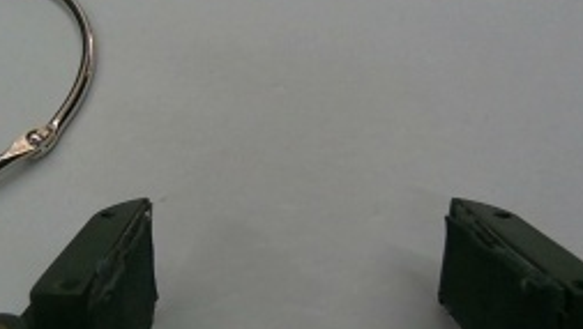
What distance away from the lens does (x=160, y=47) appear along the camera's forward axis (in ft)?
0.481

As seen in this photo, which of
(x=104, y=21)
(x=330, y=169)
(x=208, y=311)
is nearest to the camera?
(x=208, y=311)

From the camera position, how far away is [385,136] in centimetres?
13.4

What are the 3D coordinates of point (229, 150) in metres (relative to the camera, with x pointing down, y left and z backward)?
(-0.003, 0.016, -0.129)

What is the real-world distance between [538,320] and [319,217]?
0.196 ft

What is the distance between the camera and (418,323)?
10.9cm

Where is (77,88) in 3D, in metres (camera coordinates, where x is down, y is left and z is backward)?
(-0.021, 0.058, -0.134)

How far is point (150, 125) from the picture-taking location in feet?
0.433

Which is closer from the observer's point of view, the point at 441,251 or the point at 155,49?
the point at 441,251

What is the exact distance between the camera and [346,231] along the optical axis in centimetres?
11.9

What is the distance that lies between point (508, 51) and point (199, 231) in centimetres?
10.3

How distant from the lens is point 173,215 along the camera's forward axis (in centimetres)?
11.9

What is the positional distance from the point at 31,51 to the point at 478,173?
128mm

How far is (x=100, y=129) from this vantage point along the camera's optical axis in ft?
0.429

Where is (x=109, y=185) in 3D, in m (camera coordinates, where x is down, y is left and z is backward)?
(0.005, 0.046, -0.122)

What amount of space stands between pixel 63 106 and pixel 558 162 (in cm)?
12.9

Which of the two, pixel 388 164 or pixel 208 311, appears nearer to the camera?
pixel 208 311

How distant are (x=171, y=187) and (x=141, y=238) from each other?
4.4cm

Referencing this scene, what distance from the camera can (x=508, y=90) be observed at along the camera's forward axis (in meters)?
0.144

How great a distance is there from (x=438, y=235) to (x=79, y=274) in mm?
85

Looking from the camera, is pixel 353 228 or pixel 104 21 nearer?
pixel 353 228

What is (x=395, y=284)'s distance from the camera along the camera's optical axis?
0.371 feet

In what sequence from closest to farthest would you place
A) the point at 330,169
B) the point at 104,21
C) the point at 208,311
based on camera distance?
the point at 208,311 < the point at 330,169 < the point at 104,21
